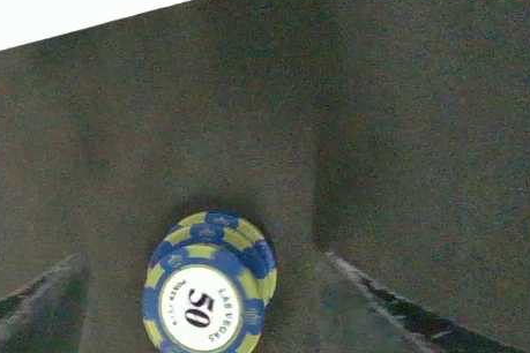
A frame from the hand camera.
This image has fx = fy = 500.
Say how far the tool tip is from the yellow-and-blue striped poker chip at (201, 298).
1.0 centimeters
